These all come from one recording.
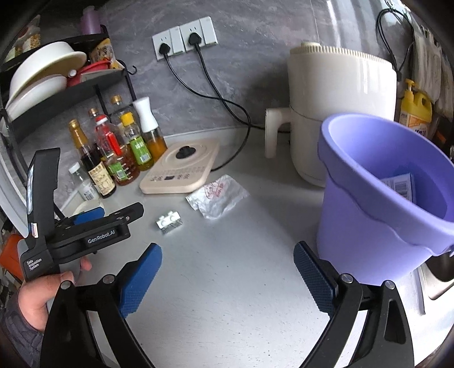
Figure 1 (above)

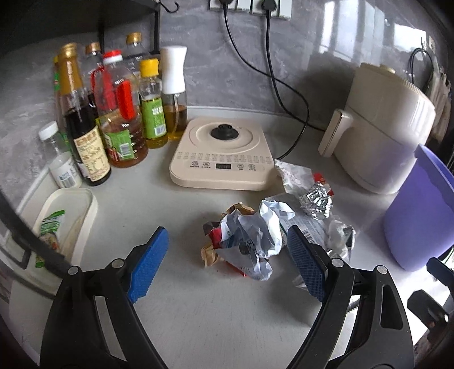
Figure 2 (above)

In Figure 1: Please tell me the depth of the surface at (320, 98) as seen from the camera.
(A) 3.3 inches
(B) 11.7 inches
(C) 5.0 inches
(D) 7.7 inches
(D) 7.7 inches
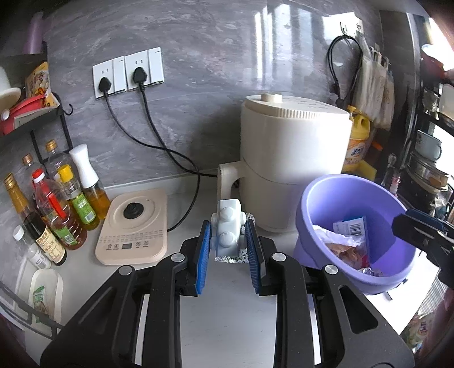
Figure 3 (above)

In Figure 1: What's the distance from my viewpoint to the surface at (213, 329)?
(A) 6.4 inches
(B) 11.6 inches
(A) 6.4 inches
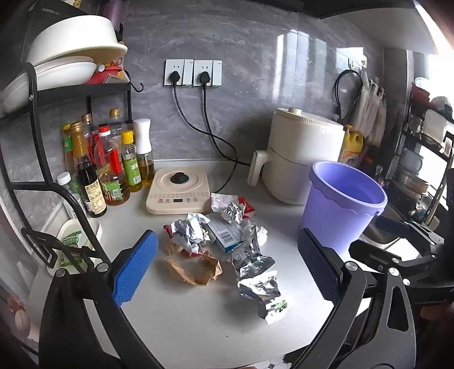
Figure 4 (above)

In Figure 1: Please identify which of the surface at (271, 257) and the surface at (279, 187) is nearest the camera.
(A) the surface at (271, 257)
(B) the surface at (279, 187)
(A) the surface at (271, 257)
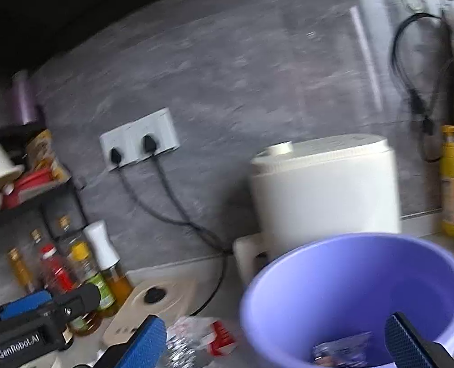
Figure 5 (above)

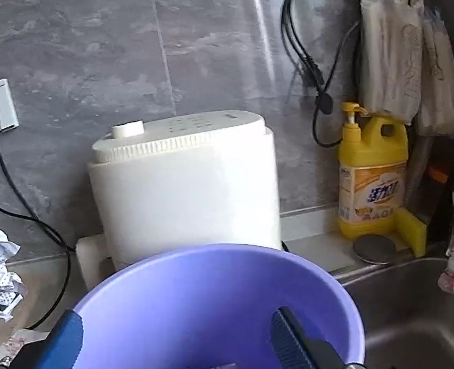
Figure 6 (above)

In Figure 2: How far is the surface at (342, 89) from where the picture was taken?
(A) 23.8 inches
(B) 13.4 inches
(B) 13.4 inches
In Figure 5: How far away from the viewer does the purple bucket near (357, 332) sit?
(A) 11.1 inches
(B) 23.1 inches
(A) 11.1 inches
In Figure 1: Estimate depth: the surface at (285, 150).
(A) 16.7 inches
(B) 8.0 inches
(A) 16.7 inches
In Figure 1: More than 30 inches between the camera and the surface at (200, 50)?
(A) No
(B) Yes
(A) No
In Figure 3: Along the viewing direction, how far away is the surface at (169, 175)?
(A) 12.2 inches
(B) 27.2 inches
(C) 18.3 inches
(C) 18.3 inches
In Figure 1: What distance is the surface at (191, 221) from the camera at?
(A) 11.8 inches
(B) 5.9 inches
(A) 11.8 inches
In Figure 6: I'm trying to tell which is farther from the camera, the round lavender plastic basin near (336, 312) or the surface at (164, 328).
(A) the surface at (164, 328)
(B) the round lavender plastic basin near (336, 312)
(A) the surface at (164, 328)
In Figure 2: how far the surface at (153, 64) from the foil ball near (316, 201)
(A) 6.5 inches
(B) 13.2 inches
(B) 13.2 inches
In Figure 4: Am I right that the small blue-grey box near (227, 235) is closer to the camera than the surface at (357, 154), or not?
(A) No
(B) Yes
(B) Yes
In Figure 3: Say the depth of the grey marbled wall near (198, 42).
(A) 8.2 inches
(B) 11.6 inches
(B) 11.6 inches
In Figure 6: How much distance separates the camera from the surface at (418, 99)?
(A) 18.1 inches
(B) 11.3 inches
(A) 18.1 inches
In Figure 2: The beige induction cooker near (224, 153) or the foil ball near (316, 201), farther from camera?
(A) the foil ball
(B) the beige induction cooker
(B) the beige induction cooker
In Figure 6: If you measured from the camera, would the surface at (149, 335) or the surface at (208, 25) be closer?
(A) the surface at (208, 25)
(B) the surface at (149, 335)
(B) the surface at (149, 335)
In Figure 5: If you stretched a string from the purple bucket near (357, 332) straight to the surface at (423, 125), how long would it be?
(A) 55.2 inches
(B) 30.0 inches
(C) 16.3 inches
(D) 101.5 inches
(C) 16.3 inches
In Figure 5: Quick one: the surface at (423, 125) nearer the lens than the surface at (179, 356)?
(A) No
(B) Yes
(A) No
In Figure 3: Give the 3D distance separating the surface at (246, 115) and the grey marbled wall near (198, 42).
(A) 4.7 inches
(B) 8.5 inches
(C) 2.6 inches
(B) 8.5 inches
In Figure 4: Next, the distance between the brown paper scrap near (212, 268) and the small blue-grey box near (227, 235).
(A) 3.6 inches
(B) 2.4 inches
(A) 3.6 inches
